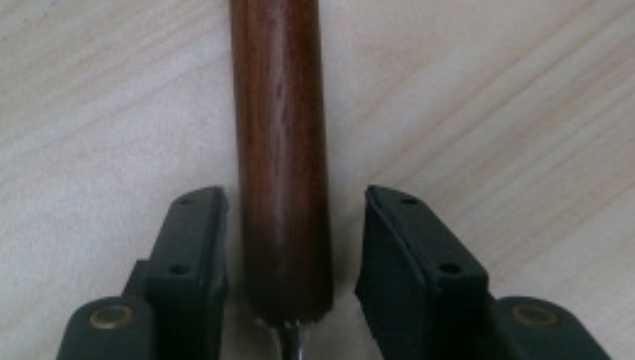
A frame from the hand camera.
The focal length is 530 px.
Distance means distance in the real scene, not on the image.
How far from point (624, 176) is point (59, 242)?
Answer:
0.125m
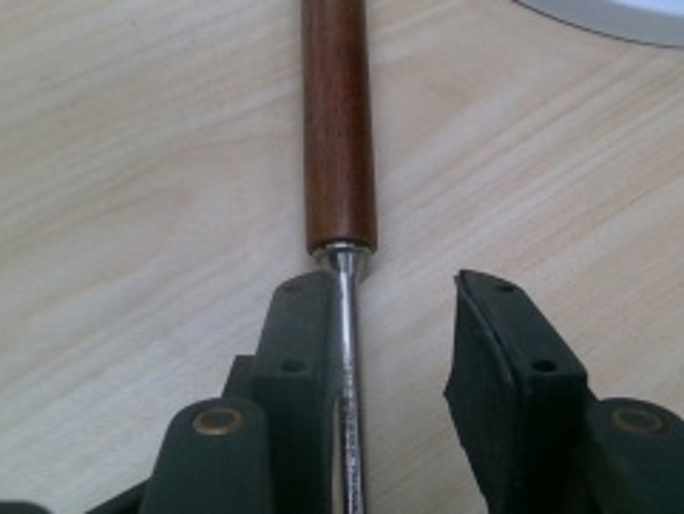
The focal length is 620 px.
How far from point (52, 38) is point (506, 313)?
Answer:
0.152m
